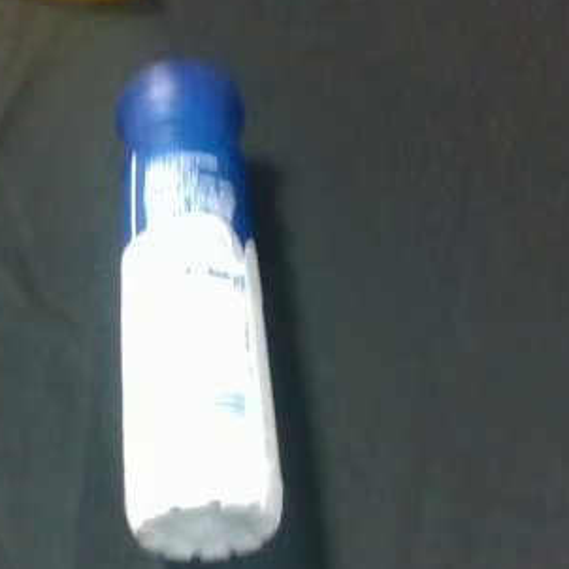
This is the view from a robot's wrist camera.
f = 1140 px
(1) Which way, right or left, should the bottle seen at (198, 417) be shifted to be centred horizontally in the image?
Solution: right
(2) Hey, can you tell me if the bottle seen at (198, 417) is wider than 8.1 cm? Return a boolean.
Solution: false
